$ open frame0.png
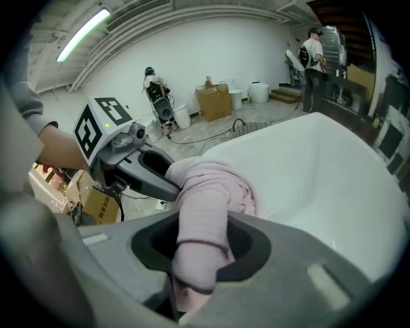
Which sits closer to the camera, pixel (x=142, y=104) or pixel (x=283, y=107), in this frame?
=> pixel (x=283, y=107)
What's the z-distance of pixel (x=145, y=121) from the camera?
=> 2.06 m
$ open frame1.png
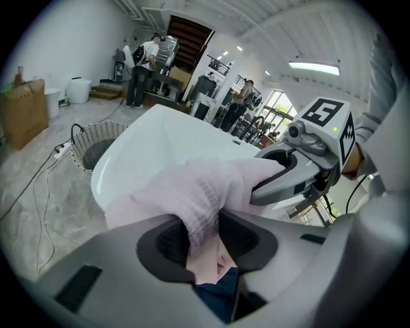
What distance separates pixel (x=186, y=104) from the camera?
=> 2.58 m
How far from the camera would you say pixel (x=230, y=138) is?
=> 0.85 m
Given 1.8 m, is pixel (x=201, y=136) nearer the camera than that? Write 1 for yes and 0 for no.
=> 1
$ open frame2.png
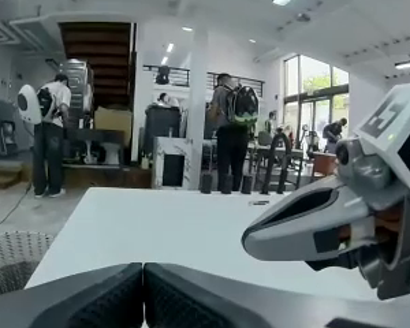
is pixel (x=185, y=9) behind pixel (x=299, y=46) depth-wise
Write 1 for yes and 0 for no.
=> 0
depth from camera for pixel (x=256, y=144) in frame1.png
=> 4.22 m
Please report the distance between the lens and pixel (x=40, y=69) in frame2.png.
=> 3.45 m
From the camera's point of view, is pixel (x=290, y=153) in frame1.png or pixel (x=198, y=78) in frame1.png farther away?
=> pixel (x=198, y=78) in frame1.png
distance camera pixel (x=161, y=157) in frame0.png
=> 0.19 m
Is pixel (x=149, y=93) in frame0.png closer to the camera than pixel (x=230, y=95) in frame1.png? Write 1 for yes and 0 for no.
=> 1
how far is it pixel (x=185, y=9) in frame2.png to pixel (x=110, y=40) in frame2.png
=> 1.51 m
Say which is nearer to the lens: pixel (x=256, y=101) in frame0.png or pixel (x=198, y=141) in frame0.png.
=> pixel (x=198, y=141) in frame0.png
